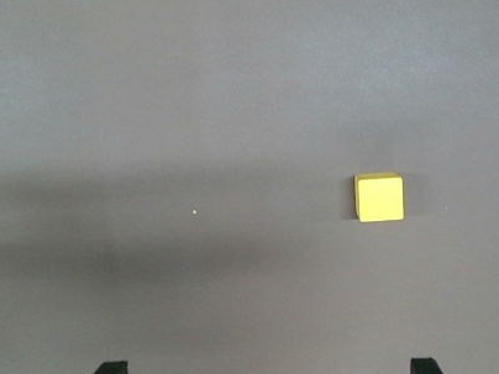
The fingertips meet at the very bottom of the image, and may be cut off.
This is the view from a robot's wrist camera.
> How far is the yellow block in front of your fingers, counting only the direction they point?
(A) 7 inches (B) 15 inches
(B) 15 inches
> gripper to the yellow block: go left or go right?
(A) left (B) right
(B) right
> in the cam frame, jaws up or down toward the yellow block
(A) up (B) down
(A) up
